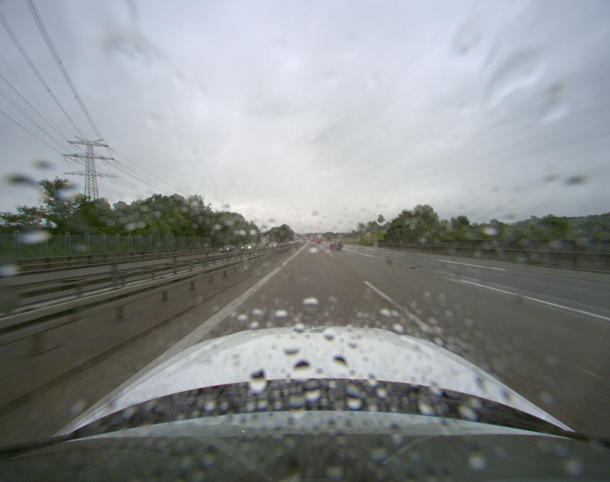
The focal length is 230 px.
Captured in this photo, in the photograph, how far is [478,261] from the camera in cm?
1526

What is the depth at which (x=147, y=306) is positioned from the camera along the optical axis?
520 cm

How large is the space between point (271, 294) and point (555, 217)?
104242 mm

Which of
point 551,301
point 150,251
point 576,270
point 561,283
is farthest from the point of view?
point 150,251

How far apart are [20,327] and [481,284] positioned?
1043 centimetres

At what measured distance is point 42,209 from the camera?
147ft

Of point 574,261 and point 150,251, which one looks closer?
point 574,261

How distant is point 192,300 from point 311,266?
8.29 meters

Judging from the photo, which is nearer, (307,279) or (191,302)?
(191,302)

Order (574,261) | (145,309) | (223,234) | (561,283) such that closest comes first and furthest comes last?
(145,309), (561,283), (574,261), (223,234)

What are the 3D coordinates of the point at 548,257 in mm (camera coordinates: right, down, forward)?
(15656, 1154, 14940)

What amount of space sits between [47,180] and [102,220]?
1003cm

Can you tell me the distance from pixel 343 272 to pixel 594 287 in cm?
822

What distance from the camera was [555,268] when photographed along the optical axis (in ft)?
37.6

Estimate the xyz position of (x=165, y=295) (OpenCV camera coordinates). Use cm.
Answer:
(-365, 141, 579)

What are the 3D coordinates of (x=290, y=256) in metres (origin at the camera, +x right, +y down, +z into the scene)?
(-1.95, 1.69, 23.38)

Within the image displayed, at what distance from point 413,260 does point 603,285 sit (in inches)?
385

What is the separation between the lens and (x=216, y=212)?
69.1m

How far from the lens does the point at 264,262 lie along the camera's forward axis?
1594cm

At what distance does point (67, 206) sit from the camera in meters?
46.7

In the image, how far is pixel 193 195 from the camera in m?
59.6

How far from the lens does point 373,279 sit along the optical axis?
880cm
